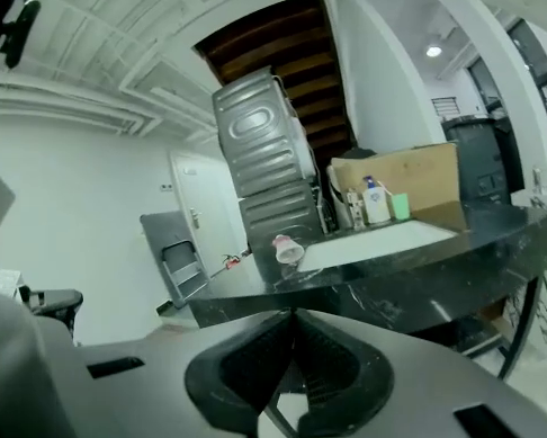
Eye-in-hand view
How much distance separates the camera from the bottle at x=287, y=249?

0.47 m

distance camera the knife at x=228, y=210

I don't see a knife.

